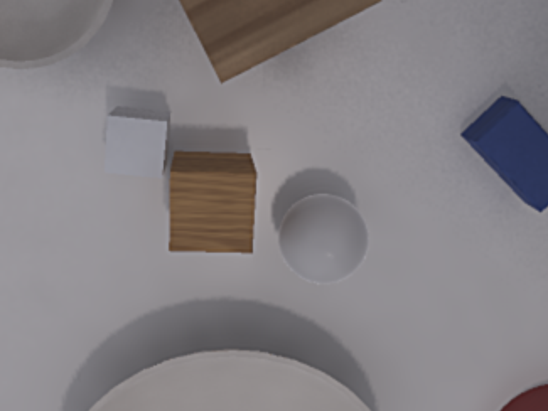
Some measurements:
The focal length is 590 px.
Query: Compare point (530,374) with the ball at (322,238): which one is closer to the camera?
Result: ball at (322,238)
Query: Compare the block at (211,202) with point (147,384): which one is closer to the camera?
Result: block at (211,202)
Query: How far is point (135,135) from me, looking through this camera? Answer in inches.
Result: 9.3
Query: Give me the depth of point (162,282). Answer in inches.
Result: 11.2
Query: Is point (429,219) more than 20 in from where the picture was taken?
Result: No.
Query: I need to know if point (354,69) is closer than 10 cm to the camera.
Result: No.
